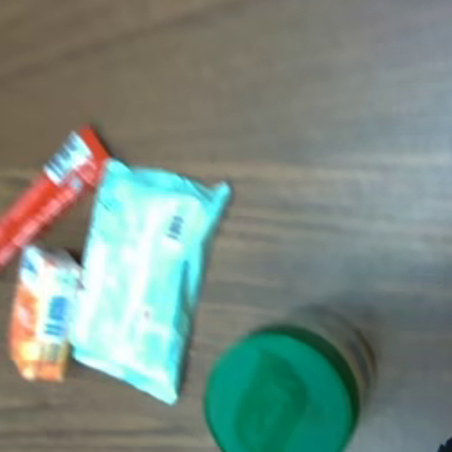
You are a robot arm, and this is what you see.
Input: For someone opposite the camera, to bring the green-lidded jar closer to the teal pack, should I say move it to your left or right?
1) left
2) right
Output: 2)
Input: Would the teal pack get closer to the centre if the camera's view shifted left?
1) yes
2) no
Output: 1)
